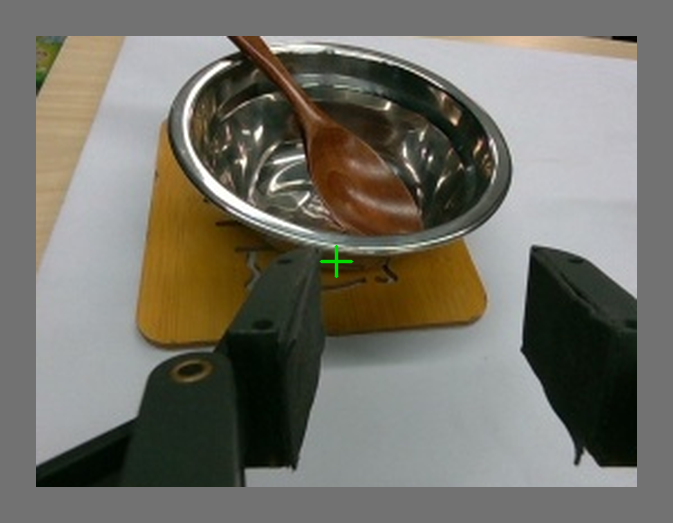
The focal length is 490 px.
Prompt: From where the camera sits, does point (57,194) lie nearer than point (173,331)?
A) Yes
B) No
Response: B

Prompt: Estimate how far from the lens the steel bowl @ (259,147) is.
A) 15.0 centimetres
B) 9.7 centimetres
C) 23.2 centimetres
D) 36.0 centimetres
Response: C

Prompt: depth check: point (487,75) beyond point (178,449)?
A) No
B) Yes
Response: B

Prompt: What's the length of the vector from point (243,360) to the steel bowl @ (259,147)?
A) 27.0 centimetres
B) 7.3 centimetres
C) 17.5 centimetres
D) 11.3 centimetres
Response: C

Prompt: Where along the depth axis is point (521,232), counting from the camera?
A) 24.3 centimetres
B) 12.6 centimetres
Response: A

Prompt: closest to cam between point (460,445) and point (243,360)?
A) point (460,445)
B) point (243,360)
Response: B

